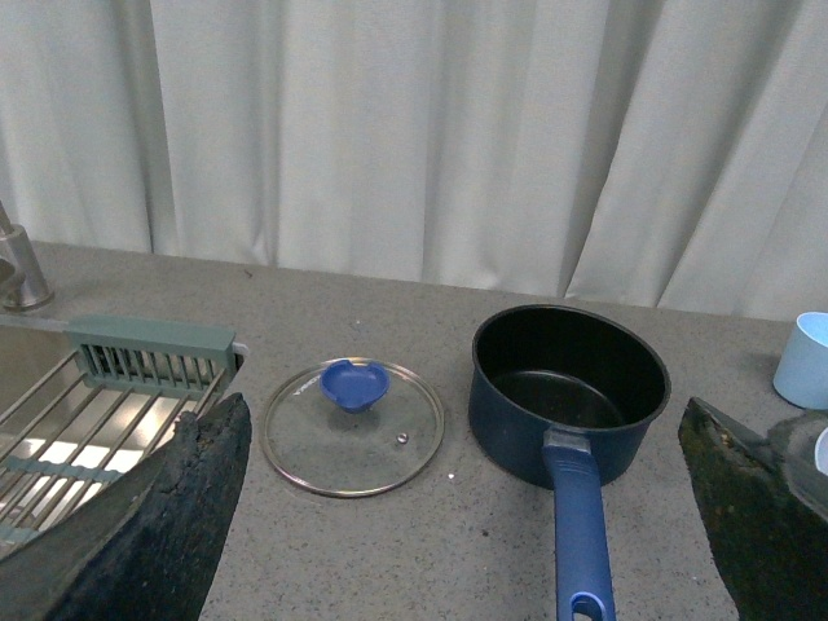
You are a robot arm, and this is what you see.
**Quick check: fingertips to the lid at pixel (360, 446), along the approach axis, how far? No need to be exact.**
0.27 m more.

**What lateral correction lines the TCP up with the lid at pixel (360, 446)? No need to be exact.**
Around 0.06 m left.

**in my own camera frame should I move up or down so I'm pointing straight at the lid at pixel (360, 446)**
Down, in the camera frame.

